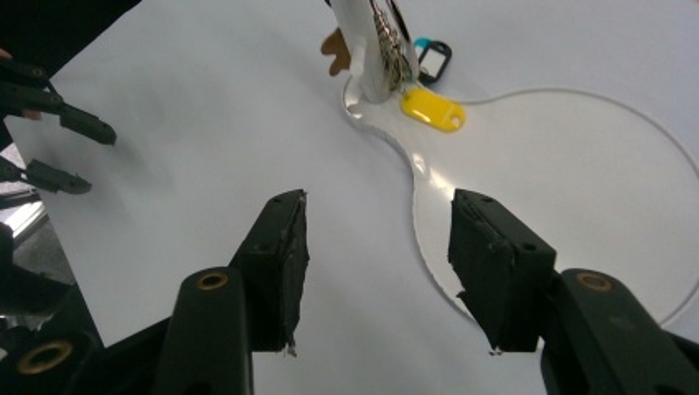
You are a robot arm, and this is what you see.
[request] How much jaw opening does the yellow plastic key tag at pixel 432,109 require? Tell me briefly.
[reply] Somewhere near 2.4 centimeters.
[request] Does the yellow plastic key tag at pixel 432,109 or the white upright post at pixel 366,50 sit farther from the camera? Tell me briefly.
[reply] The yellow plastic key tag lies farther out.
[request] Determine the length of the yellow plastic key tag at pixel 432,109. Tell me briefly.
[reply] Probably 4.8 centimeters.
